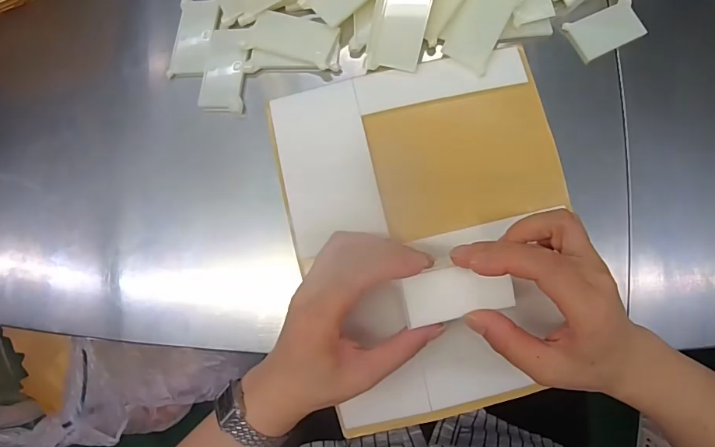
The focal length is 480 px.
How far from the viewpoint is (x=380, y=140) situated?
1.211 feet

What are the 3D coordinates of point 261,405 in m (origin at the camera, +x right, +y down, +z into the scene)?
(-0.069, 0.126, 0.315)

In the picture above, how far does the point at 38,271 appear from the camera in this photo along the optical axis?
386 mm

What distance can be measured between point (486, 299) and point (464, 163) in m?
0.12

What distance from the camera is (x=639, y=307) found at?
340 mm

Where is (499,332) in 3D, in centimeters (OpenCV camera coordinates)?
(8.7, 6.7, 28.0)

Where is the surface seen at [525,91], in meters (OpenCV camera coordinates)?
(0.134, -0.108, 0.361)

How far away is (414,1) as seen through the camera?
0.35 m

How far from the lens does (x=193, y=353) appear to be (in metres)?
0.78

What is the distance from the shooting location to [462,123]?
0.36 meters

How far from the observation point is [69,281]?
0.38 metres

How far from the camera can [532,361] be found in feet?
0.89

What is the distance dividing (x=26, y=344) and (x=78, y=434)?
18.68 inches

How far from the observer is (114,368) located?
0.63 metres

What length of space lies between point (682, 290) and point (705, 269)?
31 millimetres
